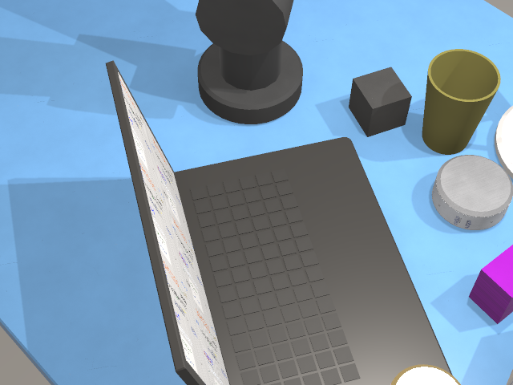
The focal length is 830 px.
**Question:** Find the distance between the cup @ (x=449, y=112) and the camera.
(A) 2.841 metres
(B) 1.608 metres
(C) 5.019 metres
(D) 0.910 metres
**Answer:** D

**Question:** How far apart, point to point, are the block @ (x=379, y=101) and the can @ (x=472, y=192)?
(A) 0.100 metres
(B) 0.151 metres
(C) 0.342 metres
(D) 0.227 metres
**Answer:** B

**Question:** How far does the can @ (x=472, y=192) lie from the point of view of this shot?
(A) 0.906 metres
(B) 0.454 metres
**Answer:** A

